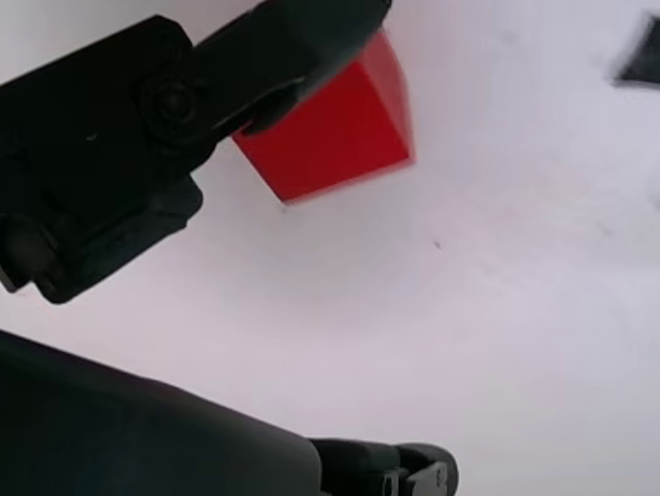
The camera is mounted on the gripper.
The camera sees the surface at 503,240 at a depth of 31.9 centimetres.
The surface at 425,174 and the surface at 236,195 sit about 8.1 centimetres from each other.
Of the pair the surface at 425,174 and the surface at 383,373, the one farther out is the surface at 383,373.
The distance from the camera to the surface at 236,195 comes out to 29.7 centimetres.
